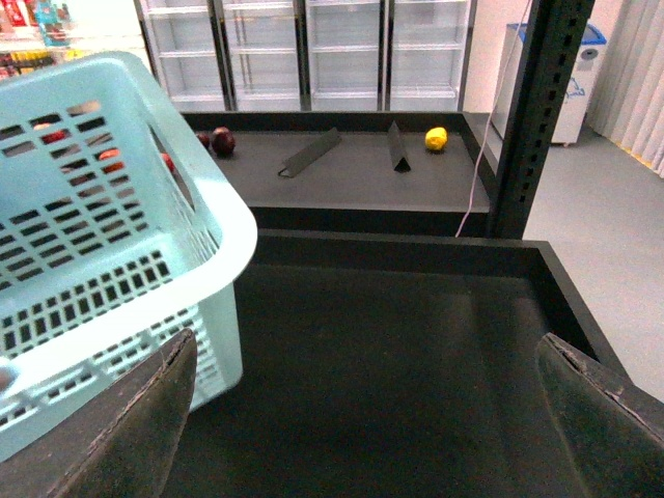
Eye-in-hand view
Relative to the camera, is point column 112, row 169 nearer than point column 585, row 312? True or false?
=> true
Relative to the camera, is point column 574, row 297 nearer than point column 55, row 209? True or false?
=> false
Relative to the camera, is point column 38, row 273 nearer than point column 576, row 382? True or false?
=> false
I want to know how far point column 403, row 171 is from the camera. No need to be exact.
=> roughly 119cm
